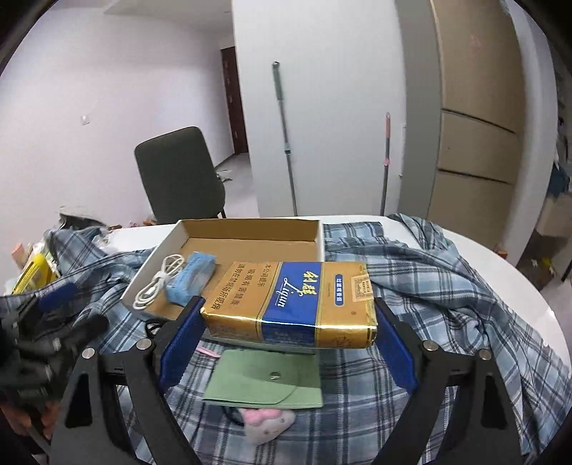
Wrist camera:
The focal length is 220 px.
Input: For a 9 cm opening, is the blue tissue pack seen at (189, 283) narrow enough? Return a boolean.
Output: True
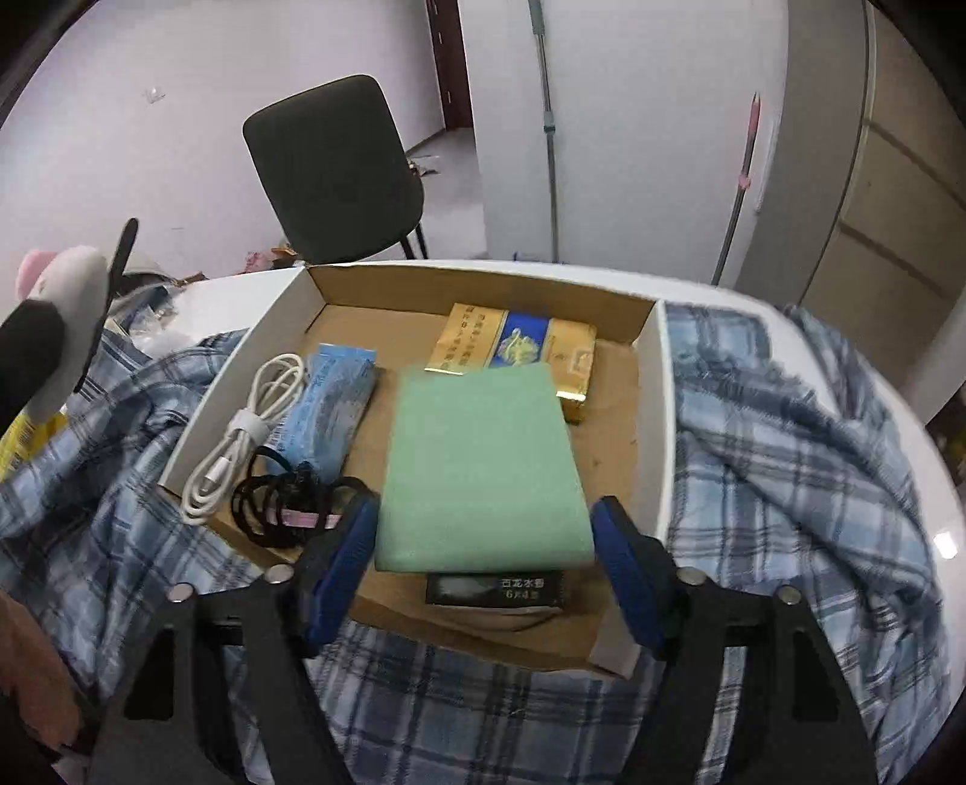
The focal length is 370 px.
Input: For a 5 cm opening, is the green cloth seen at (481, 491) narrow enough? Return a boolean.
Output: False
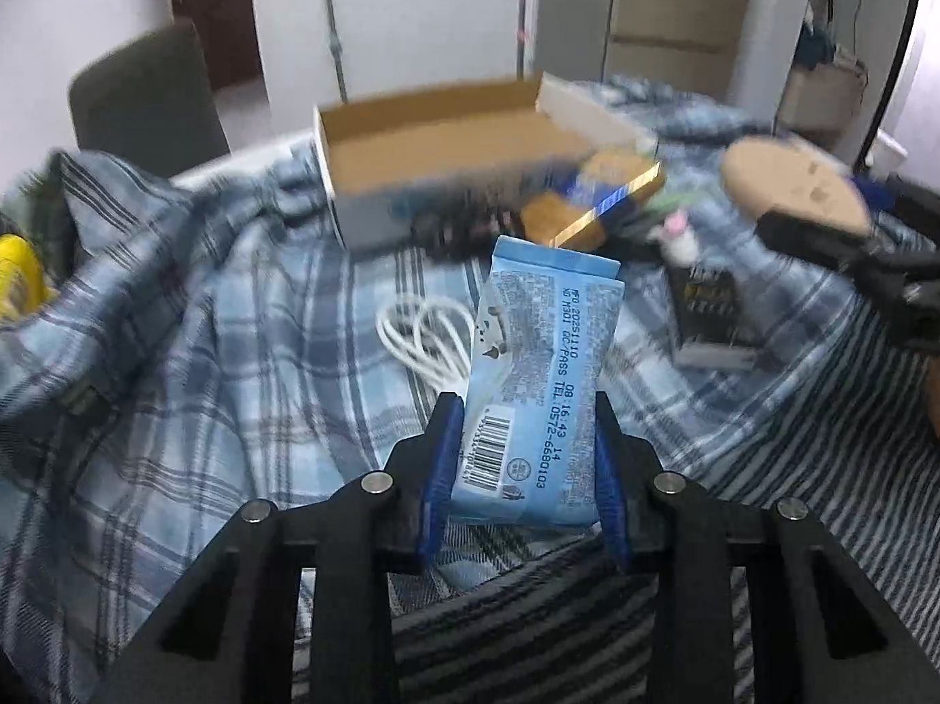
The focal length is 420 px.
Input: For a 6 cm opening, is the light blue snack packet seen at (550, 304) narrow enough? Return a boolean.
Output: True
